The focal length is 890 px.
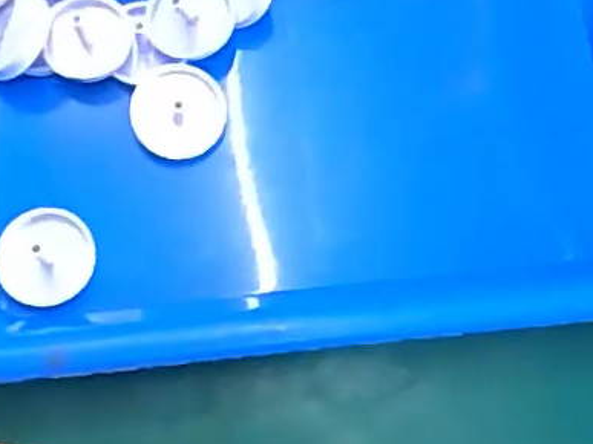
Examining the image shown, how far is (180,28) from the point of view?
0.999ft

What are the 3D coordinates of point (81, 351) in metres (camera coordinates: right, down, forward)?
(-0.063, 0.038, 0.259)

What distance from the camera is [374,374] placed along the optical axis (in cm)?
29.0

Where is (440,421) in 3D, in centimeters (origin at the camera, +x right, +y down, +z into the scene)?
(4.5, 6.2, 28.3)

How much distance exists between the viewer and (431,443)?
0.281m

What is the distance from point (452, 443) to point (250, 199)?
0.122 m

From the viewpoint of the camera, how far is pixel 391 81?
1.094 ft

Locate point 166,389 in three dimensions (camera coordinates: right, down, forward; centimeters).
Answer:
(-4.1, 5.3, 28.5)

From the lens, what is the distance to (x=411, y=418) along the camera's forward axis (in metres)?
0.283

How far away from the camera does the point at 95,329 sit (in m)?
0.264

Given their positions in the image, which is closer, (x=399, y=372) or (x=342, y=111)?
(x=399, y=372)

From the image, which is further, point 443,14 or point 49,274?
point 443,14

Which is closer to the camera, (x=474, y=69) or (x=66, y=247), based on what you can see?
(x=66, y=247)

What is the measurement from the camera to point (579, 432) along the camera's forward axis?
288mm

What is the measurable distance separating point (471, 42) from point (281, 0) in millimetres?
73

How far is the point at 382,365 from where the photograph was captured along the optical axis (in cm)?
29.1

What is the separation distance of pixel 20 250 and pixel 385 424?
12.8 cm

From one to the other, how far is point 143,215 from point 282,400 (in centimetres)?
7.5

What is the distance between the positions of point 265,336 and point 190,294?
0.036 m

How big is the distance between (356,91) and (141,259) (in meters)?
0.106

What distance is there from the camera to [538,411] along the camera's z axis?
0.287 meters
